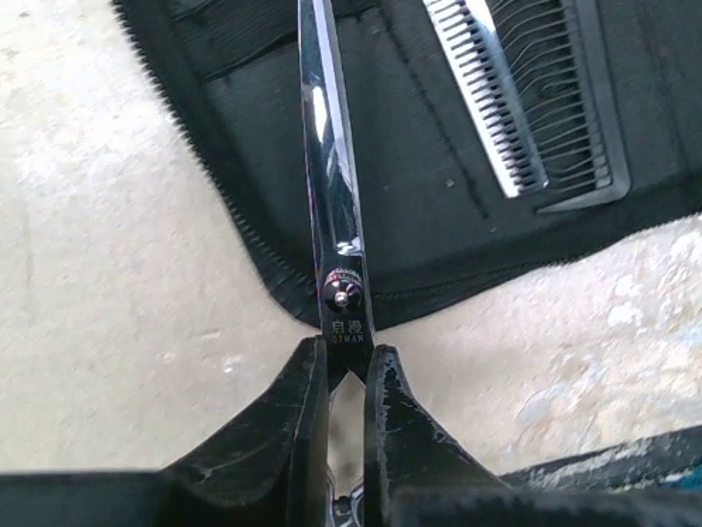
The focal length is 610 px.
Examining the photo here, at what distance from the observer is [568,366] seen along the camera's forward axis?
6.48 inches

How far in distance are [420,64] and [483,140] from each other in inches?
0.92

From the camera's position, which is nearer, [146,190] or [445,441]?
[445,441]

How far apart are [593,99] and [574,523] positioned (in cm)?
12.7

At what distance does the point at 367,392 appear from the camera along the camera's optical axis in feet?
0.354

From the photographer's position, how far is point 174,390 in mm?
169

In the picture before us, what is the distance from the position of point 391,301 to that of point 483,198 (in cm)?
3.5

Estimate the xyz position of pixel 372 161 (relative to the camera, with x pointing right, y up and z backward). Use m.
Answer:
(0.005, 0.024, -0.145)

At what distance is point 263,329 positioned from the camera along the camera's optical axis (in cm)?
16.4

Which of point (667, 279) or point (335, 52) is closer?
point (335, 52)

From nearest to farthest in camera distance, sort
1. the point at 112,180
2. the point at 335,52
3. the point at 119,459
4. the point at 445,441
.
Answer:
the point at 445,441, the point at 335,52, the point at 112,180, the point at 119,459

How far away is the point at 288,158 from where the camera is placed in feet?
0.476

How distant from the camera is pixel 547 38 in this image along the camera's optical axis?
5.33 inches

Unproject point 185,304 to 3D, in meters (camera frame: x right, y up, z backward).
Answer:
(-0.043, -0.011, -0.163)

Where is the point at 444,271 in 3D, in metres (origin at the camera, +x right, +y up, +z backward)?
(0.024, -0.002, -0.153)

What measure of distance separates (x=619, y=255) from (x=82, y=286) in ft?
0.463

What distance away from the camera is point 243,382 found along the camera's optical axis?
168 millimetres

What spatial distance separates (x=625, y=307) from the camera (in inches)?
6.29

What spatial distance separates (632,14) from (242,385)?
0.439 feet

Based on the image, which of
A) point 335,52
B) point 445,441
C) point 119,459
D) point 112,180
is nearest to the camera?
point 445,441

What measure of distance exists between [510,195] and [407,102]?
34 millimetres

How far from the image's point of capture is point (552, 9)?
13.4 centimetres

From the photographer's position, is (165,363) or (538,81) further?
(165,363)
